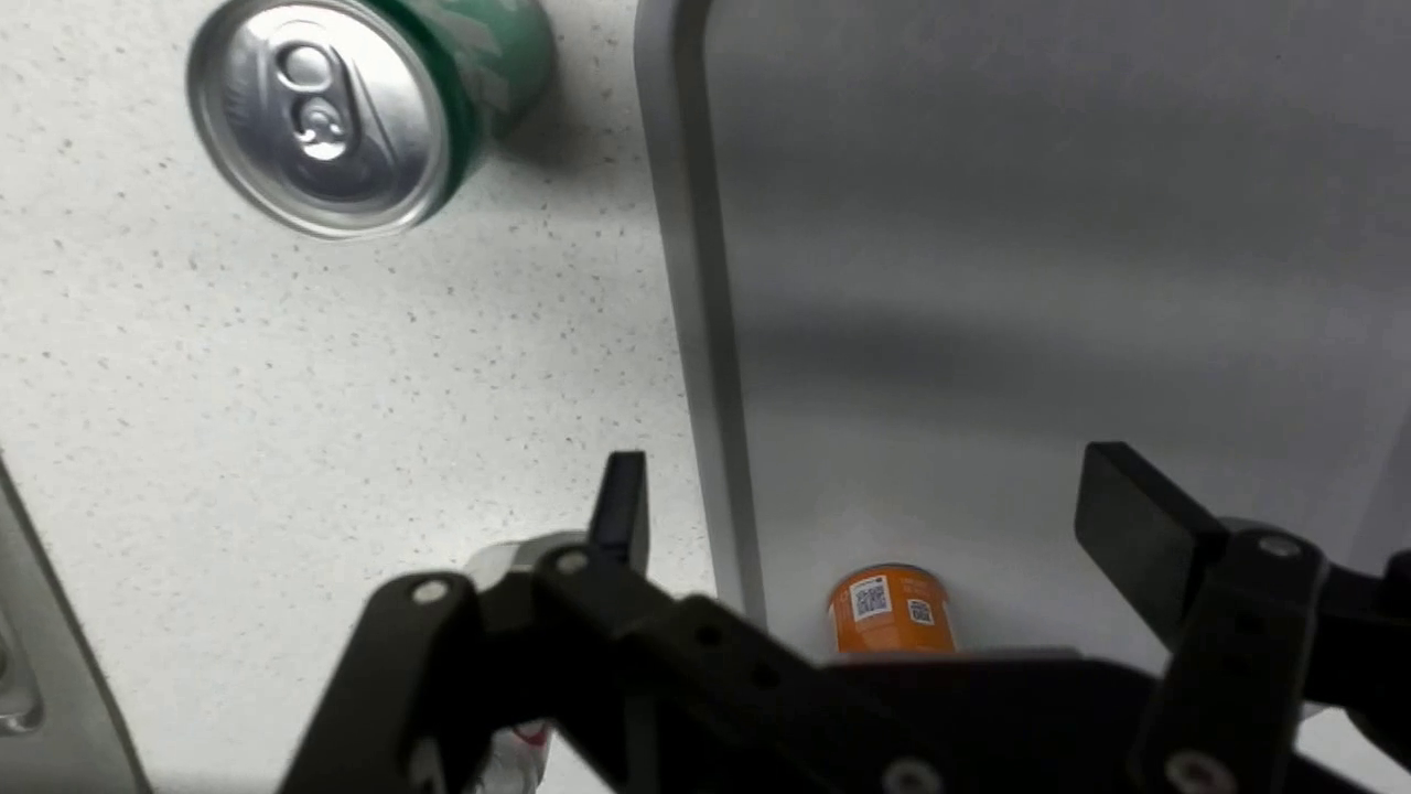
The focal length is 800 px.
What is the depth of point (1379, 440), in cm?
33.1
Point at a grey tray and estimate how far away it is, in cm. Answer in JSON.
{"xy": [1036, 213], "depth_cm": 28.2}
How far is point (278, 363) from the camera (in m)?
0.323
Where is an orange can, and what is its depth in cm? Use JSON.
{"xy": [889, 615], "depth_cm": 34.8}
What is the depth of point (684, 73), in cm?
25.2
